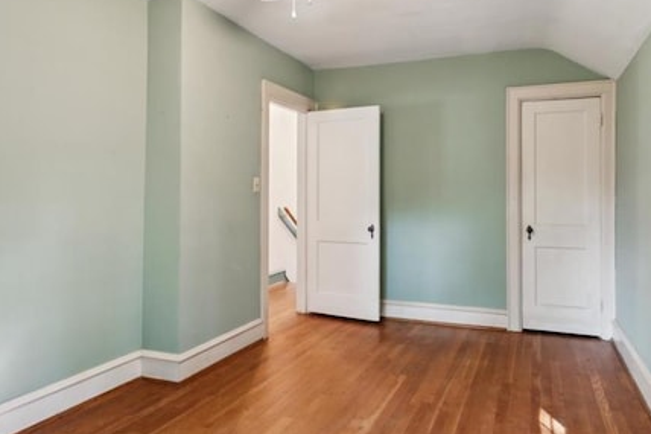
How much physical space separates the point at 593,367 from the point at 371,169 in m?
2.36

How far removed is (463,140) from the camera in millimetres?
3946

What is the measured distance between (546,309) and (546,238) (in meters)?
0.63

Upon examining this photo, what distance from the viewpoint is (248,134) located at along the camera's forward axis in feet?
11.4

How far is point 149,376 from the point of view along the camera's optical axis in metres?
2.99

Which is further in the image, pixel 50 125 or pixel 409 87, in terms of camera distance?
pixel 409 87

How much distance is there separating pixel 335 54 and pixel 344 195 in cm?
132

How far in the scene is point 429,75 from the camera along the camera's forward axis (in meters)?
4.06

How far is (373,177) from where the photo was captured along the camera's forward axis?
404cm

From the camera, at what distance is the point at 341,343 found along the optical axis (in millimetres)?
3586

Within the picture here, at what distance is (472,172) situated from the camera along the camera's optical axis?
12.8 ft

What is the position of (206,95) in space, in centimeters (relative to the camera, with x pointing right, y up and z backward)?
(-81, 85, -306)

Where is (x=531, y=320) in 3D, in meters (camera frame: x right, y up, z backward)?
(1.84, -0.92, -3.75)

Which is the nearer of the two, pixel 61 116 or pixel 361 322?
pixel 61 116

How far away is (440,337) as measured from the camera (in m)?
3.68

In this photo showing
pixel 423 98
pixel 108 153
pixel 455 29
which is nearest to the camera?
pixel 108 153

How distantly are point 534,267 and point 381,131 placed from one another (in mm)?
1902

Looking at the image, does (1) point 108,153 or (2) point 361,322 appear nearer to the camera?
(1) point 108,153

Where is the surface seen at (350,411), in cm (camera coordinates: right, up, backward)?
(15, -108, -244)

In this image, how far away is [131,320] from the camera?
117 inches

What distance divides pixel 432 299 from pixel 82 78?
10.7 feet

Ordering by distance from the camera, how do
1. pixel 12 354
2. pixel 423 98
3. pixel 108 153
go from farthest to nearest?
pixel 423 98, pixel 108 153, pixel 12 354

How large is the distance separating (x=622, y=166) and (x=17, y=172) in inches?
156
